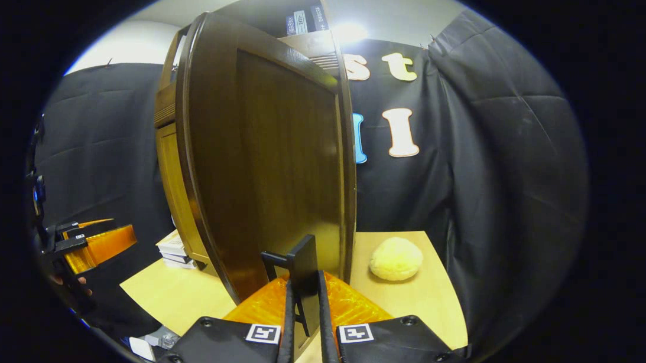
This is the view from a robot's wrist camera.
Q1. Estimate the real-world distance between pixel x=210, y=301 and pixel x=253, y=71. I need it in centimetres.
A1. about 69.1 cm

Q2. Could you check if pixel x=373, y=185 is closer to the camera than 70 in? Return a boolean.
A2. true

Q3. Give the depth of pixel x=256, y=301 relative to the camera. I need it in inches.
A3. about 3.3 in

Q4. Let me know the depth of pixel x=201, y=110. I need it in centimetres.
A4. about 9.6 cm

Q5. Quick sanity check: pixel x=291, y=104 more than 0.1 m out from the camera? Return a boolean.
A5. true

